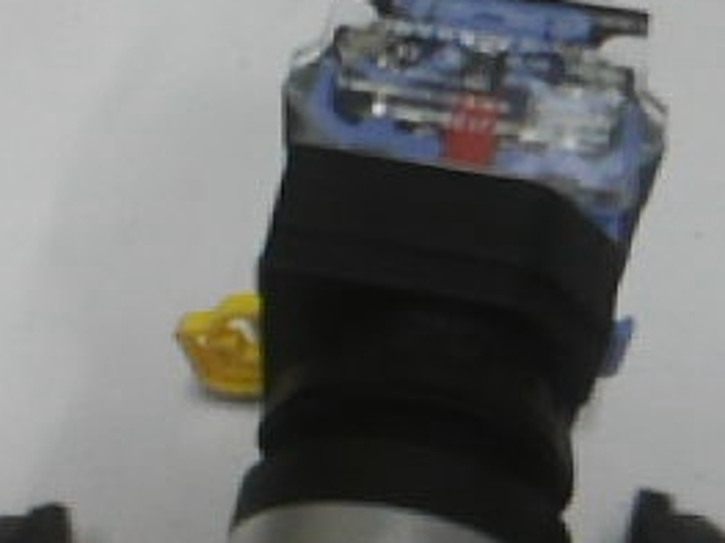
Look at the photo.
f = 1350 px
Give the depth of point (312, 332) relative to the camera. Use centimetres. -> 11.6cm
What's the straight distance from point (351, 288) over to point (312, 332)? Use centimetres. -> 0.7cm
Is point (483, 403) farther from the camera than point (563, 84)? -> no
What depth does the camera see point (318, 321) at? Use centimetres. -> 11.5cm
Point (607, 39) — depth? Use centimetres. -> 13.1cm
camera to point (180, 125) distance pls
Use centimetres. -> 16.4cm
